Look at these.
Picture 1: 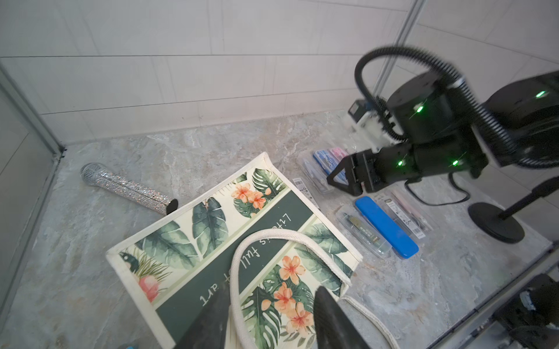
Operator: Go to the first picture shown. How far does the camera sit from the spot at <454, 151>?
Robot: About 23.9 cm.
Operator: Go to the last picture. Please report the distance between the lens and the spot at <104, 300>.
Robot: About 30.6 cm.
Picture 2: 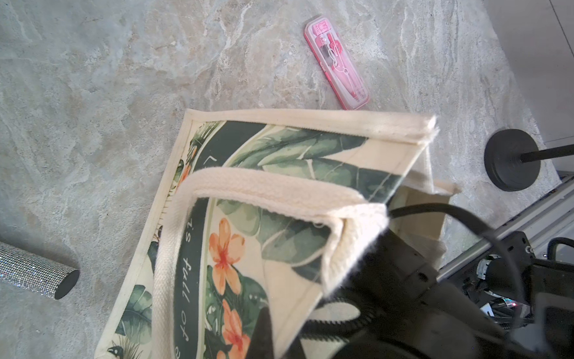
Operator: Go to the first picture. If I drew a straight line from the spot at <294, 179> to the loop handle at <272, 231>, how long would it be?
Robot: About 23.0 cm.
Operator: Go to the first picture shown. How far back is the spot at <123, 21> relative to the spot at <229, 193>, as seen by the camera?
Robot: About 10.5 cm.
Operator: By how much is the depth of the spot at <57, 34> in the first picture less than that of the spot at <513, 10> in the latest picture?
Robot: 9.8 cm.
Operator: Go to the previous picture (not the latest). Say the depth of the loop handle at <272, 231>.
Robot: About 31.7 cm.
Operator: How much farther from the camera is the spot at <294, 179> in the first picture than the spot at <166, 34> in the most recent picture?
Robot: 18.1 cm.
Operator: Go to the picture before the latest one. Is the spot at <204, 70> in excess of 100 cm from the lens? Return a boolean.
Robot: False
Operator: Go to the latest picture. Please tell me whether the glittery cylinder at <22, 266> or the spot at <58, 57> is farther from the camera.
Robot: The spot at <58, 57>.
